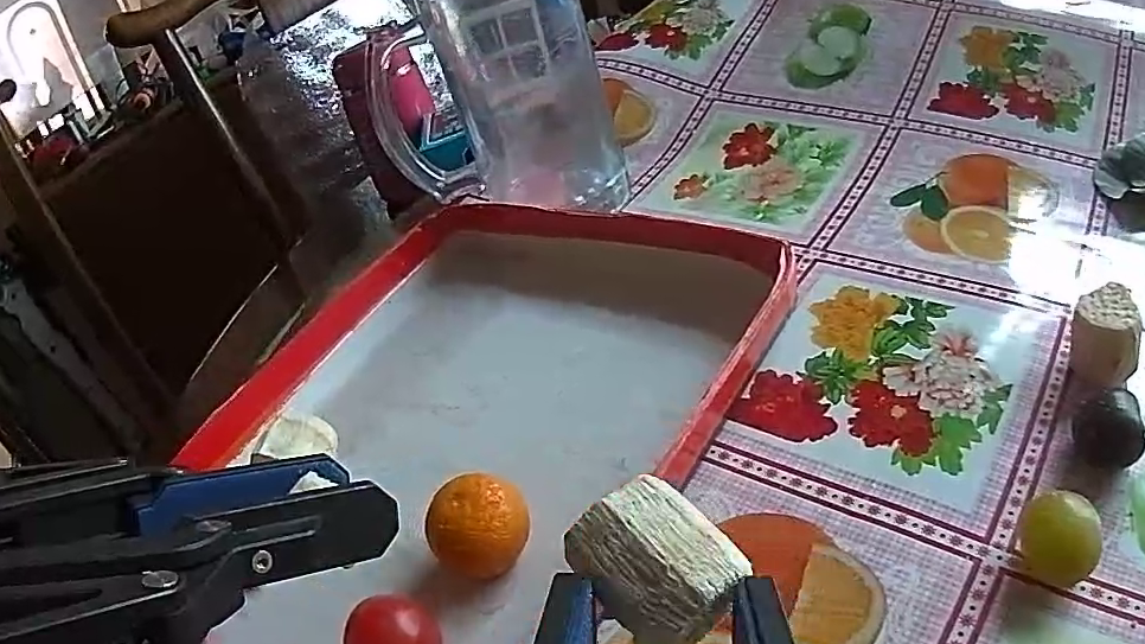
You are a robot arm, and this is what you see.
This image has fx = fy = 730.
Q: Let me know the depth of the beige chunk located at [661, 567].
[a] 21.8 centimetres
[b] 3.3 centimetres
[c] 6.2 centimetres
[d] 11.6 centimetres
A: [d] 11.6 centimetres
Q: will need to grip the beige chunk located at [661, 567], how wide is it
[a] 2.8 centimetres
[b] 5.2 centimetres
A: [a] 2.8 centimetres
